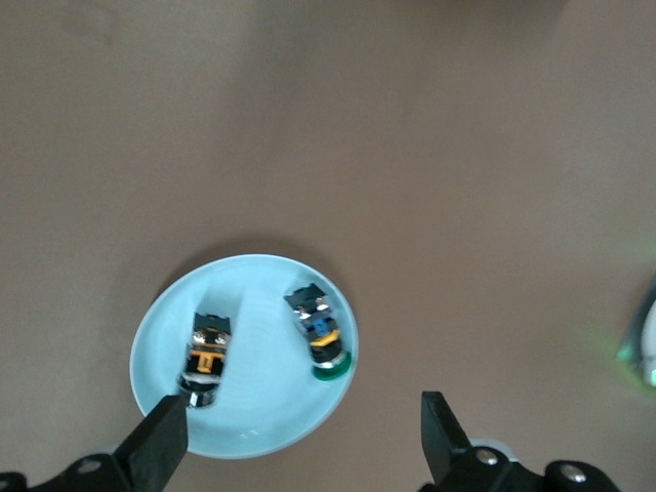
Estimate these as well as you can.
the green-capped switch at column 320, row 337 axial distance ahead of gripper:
16.2 cm
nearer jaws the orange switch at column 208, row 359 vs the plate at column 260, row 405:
the orange switch
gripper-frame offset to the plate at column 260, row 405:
left 5.5 cm, then down 9.7 cm, then forward 19.2 cm
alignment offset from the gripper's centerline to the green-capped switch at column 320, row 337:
right 0.1 cm, then down 2.4 cm
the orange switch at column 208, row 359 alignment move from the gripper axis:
left 8.4 cm, then down 3.3 cm
